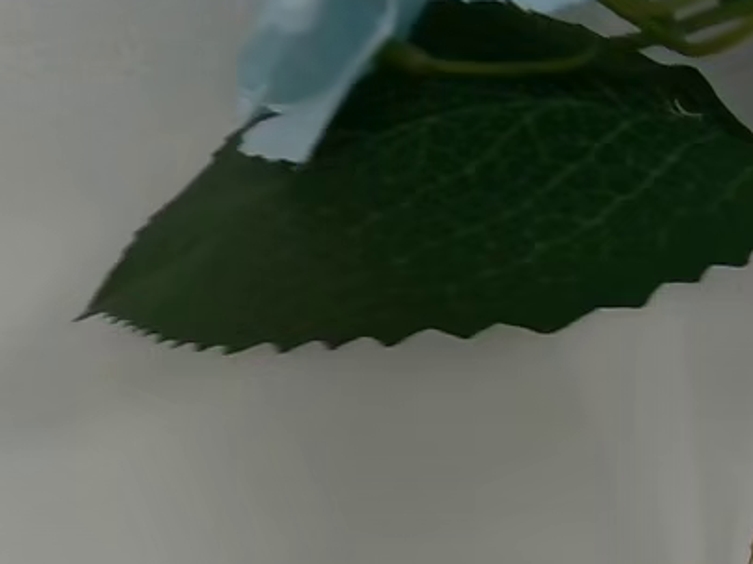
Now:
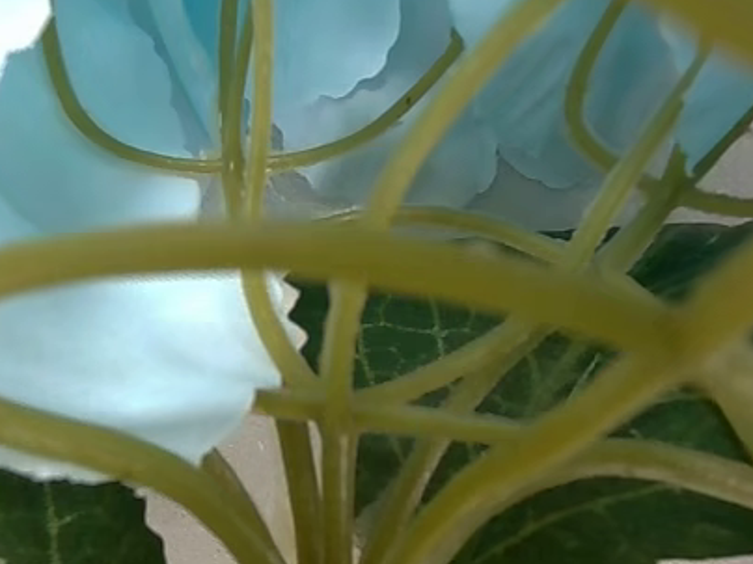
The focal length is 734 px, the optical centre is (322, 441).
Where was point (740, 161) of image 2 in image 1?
out of view
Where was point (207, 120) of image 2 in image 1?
out of view
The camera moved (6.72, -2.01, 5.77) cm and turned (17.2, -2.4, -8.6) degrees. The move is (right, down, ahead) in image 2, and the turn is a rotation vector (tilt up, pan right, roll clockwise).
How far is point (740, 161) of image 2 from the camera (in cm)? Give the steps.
In image 1: out of view, so can't triangulate
Depth ≈ 9.0 cm
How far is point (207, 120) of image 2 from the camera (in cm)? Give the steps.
In image 1: out of view, so can't triangulate
Depth ≈ 8.6 cm
